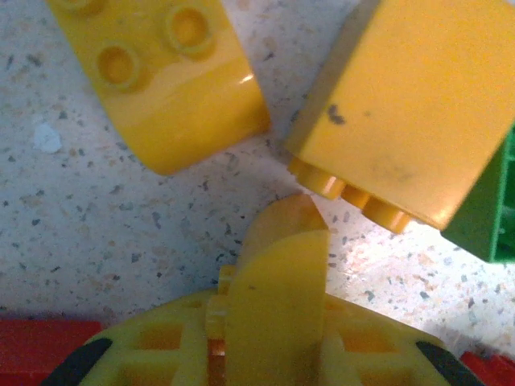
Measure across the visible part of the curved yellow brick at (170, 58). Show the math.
Physical span ≈ 3.1 cm
Edges: (96, 92), (233, 30)
Span in the image = √((233 - 96)² + (92 - 30)²) = 150 px
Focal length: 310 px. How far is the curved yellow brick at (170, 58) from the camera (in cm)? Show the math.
Distance = focal length · physical span / span in the image = 310 · 3.1 / 150 = 6.4 cm
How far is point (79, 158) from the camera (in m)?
0.09
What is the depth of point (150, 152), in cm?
7.1
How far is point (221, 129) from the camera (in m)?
0.07
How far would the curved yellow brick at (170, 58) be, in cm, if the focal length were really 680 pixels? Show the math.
Distance = focal length · physical span / span in the image = 680 · 3.1 / 150 = 14.1 cm
